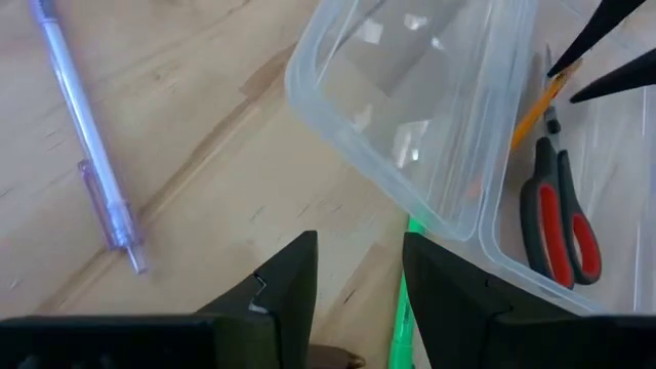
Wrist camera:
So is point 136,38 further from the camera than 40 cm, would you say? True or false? false
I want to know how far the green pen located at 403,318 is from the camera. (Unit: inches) I'd estimate 7.0 in.
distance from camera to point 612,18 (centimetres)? It's 19.2 cm away.
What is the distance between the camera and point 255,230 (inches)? 6.5 in or so.
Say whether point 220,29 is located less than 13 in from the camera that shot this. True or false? true
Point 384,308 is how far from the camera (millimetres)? Estimated at 181 mm.
